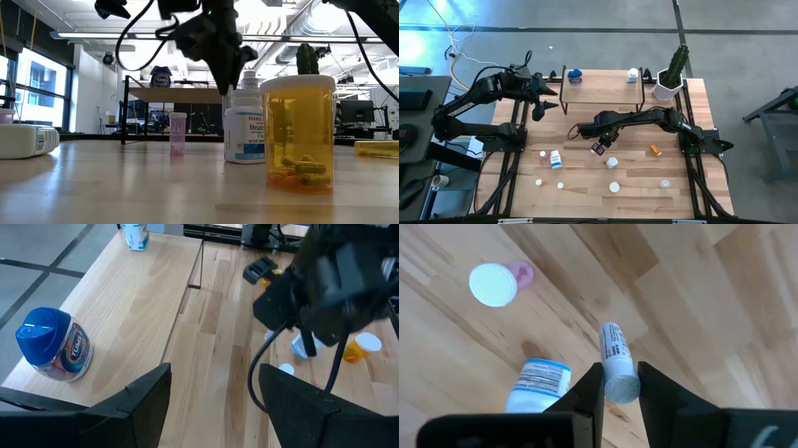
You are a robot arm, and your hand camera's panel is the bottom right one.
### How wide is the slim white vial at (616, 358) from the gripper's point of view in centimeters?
~1.6 cm

